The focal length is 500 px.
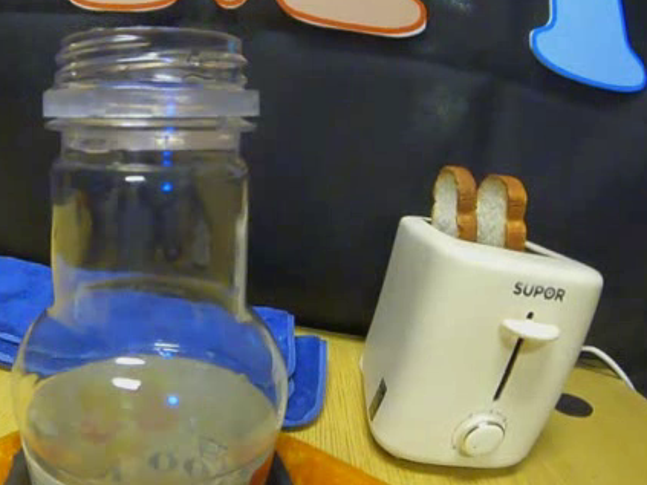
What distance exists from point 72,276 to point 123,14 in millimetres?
451

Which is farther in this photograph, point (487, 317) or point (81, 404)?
point (487, 317)

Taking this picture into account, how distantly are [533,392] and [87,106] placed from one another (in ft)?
0.985

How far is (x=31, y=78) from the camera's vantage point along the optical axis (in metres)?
0.432

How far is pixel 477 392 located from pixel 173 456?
243 mm

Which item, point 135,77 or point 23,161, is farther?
point 23,161

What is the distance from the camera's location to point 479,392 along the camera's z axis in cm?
27.8

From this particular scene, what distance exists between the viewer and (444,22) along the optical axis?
427mm

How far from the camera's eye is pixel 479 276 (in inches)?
10.73

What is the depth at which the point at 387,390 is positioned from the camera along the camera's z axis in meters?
0.312

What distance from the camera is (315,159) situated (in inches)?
18.13

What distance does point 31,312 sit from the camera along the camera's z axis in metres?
0.356

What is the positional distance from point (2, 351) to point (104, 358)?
298 mm

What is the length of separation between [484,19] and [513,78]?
7.1 cm

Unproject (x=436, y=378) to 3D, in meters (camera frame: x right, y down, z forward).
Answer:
(0.074, 0.092, 0.285)

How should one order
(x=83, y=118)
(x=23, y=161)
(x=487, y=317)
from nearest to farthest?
(x=83, y=118), (x=487, y=317), (x=23, y=161)

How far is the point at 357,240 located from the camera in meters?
0.486

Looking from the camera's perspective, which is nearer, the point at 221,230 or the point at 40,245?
the point at 221,230

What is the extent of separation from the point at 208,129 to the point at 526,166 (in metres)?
0.455

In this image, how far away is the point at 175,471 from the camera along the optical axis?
77 millimetres

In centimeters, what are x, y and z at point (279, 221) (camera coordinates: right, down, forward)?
(-4.3, -2.4, 47.7)

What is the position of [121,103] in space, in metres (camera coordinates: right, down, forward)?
(-0.033, -0.027, 0.074)

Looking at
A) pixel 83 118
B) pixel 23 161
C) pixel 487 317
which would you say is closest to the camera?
pixel 83 118
